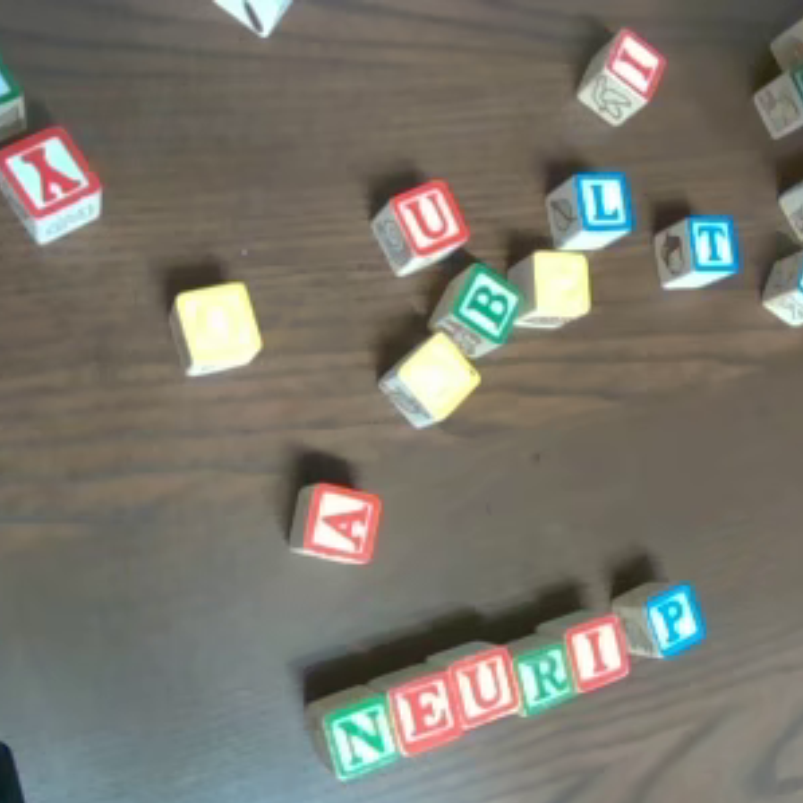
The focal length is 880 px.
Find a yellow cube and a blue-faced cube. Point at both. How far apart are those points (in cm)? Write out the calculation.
Yellow cube: at (213, 323), depth ≈ 36.4 cm
Blue-faced cube: at (589, 210), depth ≈ 43.6 cm
Offset in the image plane ≈ 18.3 cm
Depth offset = 43.6 - 36.4 = 7.2 cm
Total distance = √(offset in the image plane² + depth offset²) = √(18.3² + 7.2²) = 19.7 cm
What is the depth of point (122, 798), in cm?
36.4
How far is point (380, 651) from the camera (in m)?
0.411
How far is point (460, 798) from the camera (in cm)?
42.0
